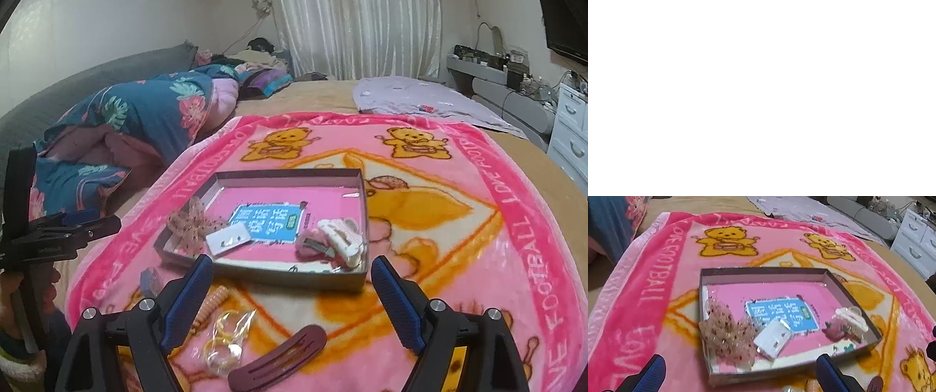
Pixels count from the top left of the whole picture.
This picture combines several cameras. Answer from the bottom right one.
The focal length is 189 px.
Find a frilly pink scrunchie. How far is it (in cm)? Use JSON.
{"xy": [723, 325], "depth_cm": 27.2}
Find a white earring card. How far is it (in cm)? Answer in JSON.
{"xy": [771, 339], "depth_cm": 28.0}
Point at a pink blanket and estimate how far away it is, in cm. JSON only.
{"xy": [639, 325], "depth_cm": 29.2}
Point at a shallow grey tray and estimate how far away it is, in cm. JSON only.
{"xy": [764, 271], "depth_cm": 39.7}
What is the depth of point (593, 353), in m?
0.231
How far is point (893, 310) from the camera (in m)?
0.399
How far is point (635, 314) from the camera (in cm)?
30.9
